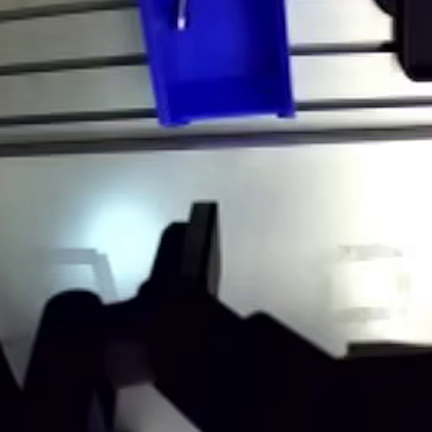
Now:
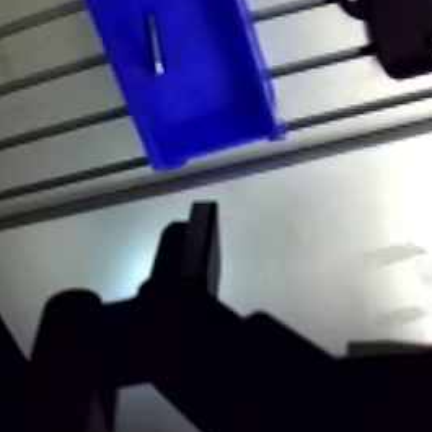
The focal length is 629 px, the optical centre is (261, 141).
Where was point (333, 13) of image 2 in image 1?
[364, 4]
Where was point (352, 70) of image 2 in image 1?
[372, 64]
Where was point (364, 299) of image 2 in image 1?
[334, 292]
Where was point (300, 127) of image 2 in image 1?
[310, 110]
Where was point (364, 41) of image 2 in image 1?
[389, 38]
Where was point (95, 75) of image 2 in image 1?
[113, 18]
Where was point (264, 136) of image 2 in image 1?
[275, 112]
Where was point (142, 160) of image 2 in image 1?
[146, 112]
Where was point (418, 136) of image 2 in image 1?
[421, 140]
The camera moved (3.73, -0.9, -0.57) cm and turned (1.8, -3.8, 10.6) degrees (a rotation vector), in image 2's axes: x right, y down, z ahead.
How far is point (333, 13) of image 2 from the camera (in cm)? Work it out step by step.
Match in image 1: (364, 4)
Lens distortion: small
With the camera's turn undone = (364, 4) rotated by (-1.8, 3.8, -10.6) degrees = (381, 2)
Disparity in x = 381 - 333 = 48 px
Pixels from centre = 381 - 261 = 120 px
Depth = (focal length * move right - pixels from centre * move ahead) / disparity = (629 * 3.73 - 120 * (-0.57)) / 48 = (2346.17 - (-68.4)) / 48 = 2414.57 / 48 = 50.3 cm
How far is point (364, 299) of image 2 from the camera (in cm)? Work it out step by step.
Match in image 1: (334, 292)
Lens distortion: too large to triangulate
Estimated depth ≈ 59.9 cm
